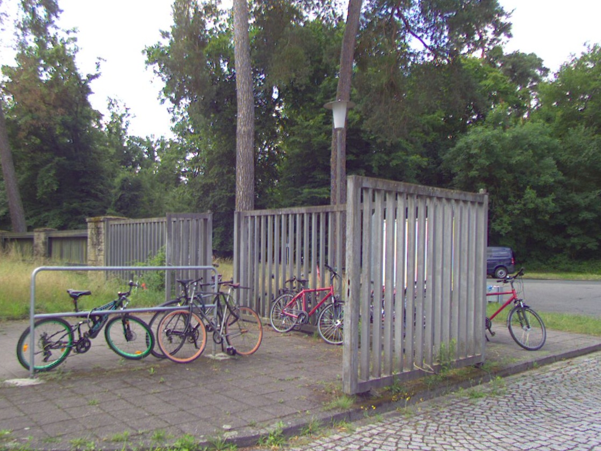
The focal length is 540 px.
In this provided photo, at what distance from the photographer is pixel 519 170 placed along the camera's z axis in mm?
41871

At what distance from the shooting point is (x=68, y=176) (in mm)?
47337

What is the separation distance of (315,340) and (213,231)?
3.99 meters

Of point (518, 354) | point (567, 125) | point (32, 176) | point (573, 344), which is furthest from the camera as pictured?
point (567, 125)

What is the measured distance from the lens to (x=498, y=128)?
40918 mm

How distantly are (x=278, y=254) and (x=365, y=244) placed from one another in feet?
15.2

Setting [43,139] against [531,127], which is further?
[43,139]

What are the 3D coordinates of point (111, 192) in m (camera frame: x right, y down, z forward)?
(-16.27, -2.78, 44.61)

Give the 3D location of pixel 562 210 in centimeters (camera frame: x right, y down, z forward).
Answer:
(2270, -116, 5031)

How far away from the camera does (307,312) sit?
9.09 metres

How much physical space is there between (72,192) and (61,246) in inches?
1176

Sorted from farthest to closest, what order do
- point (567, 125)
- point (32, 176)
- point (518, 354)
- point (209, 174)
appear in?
point (567, 125), point (32, 176), point (209, 174), point (518, 354)

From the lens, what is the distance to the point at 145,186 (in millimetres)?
46590

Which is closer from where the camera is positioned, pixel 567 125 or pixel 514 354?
pixel 514 354

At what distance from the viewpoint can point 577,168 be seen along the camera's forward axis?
46.8 metres

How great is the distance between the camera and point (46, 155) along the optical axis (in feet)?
163

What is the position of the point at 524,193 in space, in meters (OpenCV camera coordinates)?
(18.59, -2.46, 48.01)

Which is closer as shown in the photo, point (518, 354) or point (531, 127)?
point (518, 354)

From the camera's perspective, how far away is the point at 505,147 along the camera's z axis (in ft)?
138

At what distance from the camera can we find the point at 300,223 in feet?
31.6

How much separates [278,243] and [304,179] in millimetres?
31574

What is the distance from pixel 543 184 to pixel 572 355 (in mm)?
40770

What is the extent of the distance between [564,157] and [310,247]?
4246 centimetres
